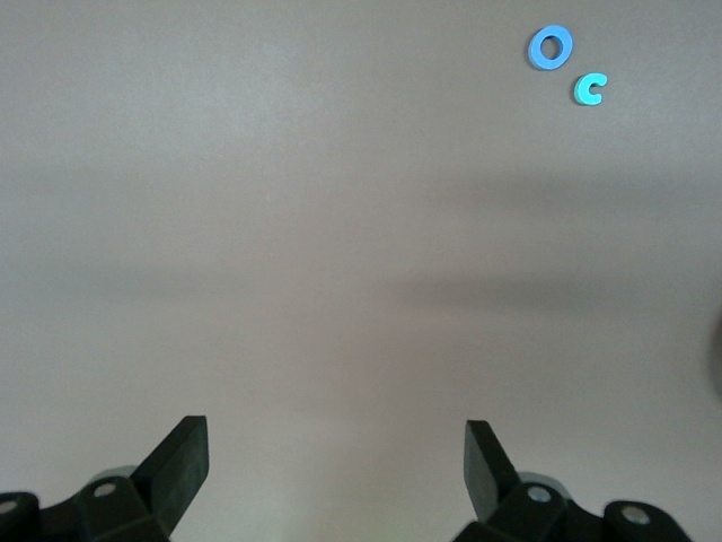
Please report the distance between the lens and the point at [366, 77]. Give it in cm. ~37.9 centimeters
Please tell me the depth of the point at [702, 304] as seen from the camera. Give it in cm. ~42.4 centimeters
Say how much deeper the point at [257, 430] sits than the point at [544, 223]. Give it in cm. ~8.8 centimeters
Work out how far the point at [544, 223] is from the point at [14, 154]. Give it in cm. ~50.9 centimeters
